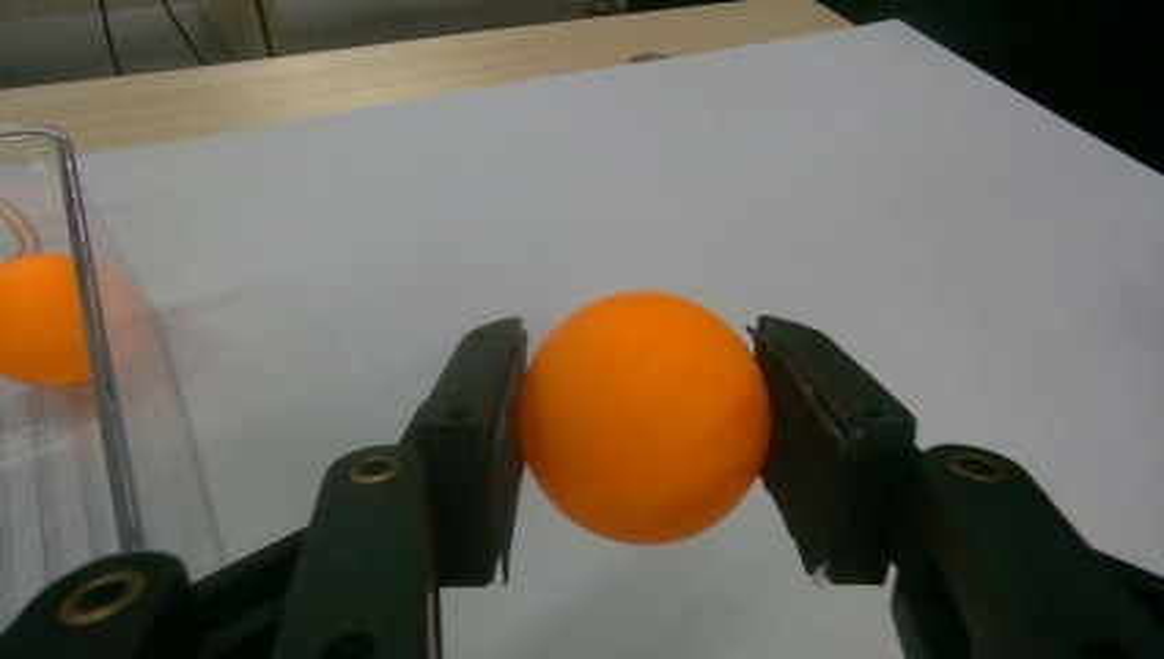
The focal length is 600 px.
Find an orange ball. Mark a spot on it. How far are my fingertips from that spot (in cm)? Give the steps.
Where the fingertips would meet: at (633, 369), depth: about 11.4 cm
Orange ball: at (643, 415), depth: about 7.3 cm
Ahead = object depth - fingertip depth = 7.3 - 11.4 = -4.1 cm
Right of the fingertips: about -0.2 cm
Down from the fingertips: about 0.3 cm
Total distance = sqrt(ahead^2 + right^2 + down^2) = sqrt((-4.1)^2 + (-0.2)^2 + 0.3^2) = 4.1 cm
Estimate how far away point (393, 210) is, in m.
0.270
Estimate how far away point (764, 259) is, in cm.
29.0
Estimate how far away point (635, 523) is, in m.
0.079
